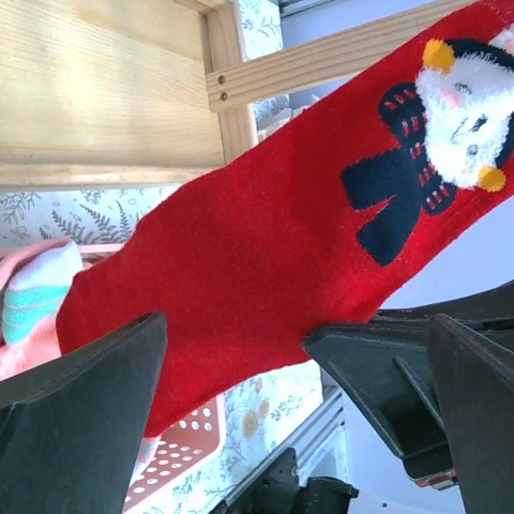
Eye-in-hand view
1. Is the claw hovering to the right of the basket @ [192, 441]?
yes
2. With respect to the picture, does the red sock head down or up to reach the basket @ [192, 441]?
down
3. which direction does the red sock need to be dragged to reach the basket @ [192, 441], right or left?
left
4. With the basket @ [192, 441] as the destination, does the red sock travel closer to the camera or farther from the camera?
farther
